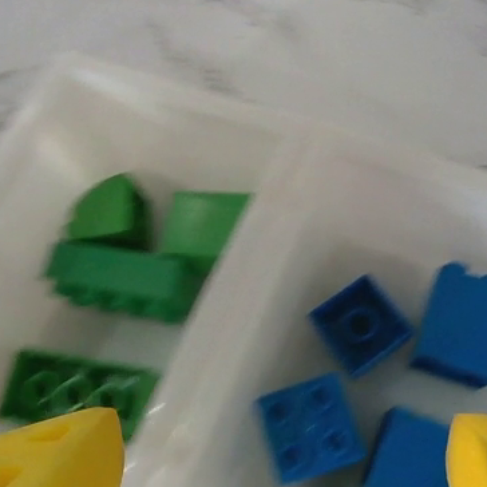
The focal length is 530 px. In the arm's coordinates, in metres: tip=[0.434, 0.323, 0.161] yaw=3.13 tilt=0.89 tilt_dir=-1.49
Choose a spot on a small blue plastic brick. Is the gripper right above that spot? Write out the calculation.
Small blue plastic brick: pixel (311, 428)
Going straight down, the gripper lands at: (321, 465)
Error right in the picture ≈ -0.003 m
Error up in the picture ≈ 0.012 m
Picture right, in the arm's axes = (cos(yaw), sin(yaw)) = (cos(3.13), sin(3.13)) = (-1.000, 0.012)
Picture up, in the arm's axes = (-sin(yaw), cos(yaw)) = (-0.012, -1.000)
Move = error right · picture right + error up · picture up = -0.003 · (-1.000, 0.012) + 0.012 · (-0.012, -1.000) = (0.003, -0.012) m
Target = tip + move = (0.434, 0.323) + (0.003, -0.012) = (0.437, 0.311) m
Distance to move = √(0.003² + (-0.012)²) = 0.012 m
Lined up (within 0.02 m)? 0.012 < 0.02, so yes
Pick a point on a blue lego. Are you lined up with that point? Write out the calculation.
Blue lego: pixel (462, 344)
Going straight down, the gripper lands at: (321, 465)
Error right in the picture ≈ 0.056 m
Error up in the picture ≈ 0.043 m
Picture right, in the arm's axes = (cos(yaw), sin(yaw)) = (cos(3.13), sin(3.13)) = (-1.000, 0.012)
Picture up, in the arm's axes = (-sin(yaw), cos(yaw)) = (-0.012, -1.000)
Move = error right · picture right + error up · picture up = 0.056 · (-1.000, 0.012) + 0.043 · (-0.012, -1.000) = (-0.057, -0.042) m
Target = tip + move = (0.434, 0.323) + (-0.057, -0.042) = (0.377, 0.281) m
Distance to move = √((-0.057)² + (-0.042)²) = 0.071 m
Lined up (within 0.02 m)? 0.071 ≥ 0.02, so no
